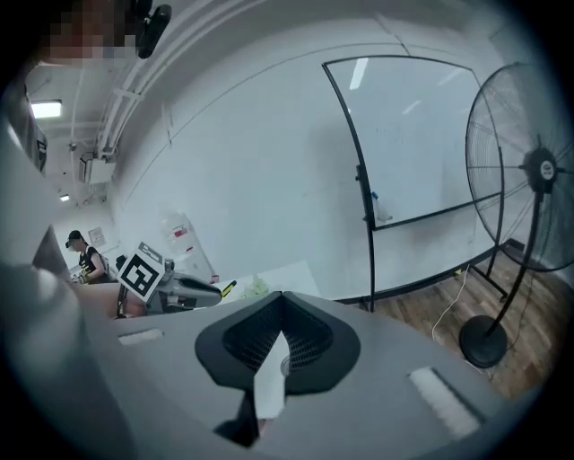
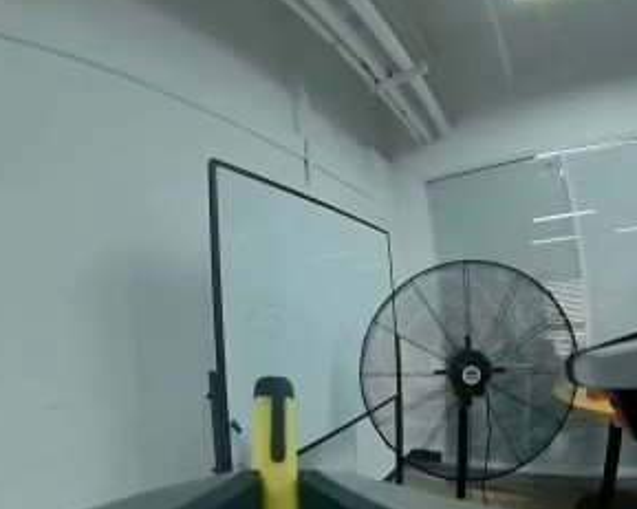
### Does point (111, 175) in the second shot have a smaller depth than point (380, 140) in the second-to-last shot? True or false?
false

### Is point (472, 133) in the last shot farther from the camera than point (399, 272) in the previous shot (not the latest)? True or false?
true

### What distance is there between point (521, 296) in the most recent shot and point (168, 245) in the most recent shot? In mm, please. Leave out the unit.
1178

